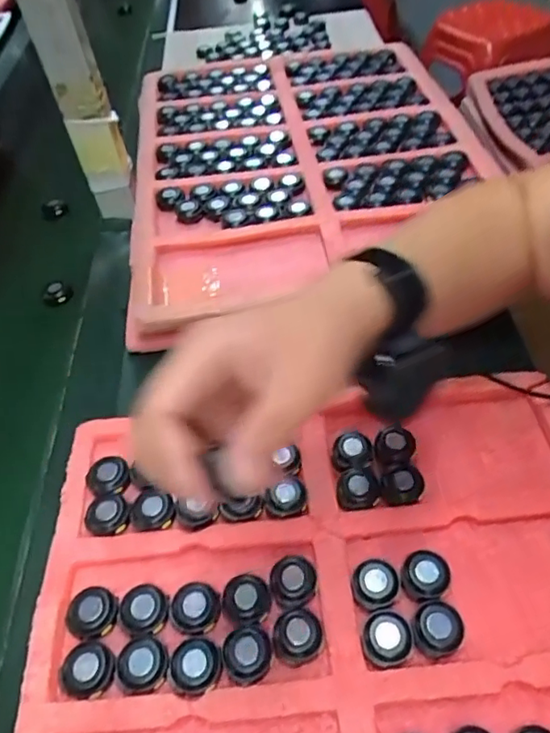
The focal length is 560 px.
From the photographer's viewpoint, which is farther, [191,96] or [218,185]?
[191,96]

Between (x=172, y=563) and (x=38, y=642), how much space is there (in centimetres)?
8.8

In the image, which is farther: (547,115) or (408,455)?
(547,115)

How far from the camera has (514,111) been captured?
869 mm

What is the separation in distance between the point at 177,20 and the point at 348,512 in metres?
1.11

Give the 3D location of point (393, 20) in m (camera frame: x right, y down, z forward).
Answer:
(0.447, -1.298, 2.089)

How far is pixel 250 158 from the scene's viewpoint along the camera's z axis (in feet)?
2.09

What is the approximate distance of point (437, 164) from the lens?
23.89 inches

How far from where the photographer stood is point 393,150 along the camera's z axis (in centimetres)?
64.0

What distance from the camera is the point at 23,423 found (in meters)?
0.73

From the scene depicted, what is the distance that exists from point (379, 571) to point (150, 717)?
6.05 inches

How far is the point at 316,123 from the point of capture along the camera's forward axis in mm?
686

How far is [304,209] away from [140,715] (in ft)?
1.46

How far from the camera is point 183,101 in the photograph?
74.4cm

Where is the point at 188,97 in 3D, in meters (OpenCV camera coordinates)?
(-0.118, -0.366, 0.759)

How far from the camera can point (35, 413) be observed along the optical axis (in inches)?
28.31

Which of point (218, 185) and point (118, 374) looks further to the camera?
point (218, 185)

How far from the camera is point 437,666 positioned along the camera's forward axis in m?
0.32

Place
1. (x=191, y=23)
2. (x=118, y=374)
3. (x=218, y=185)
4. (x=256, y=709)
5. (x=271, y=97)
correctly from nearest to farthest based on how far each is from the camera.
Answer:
1. (x=256, y=709)
2. (x=118, y=374)
3. (x=218, y=185)
4. (x=271, y=97)
5. (x=191, y=23)

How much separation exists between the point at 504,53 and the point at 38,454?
1598 millimetres

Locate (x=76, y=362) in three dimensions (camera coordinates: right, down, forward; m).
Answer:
(-0.188, -0.003, 0.530)

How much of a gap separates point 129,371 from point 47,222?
0.30 meters

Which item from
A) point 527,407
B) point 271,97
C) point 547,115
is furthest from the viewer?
point 547,115
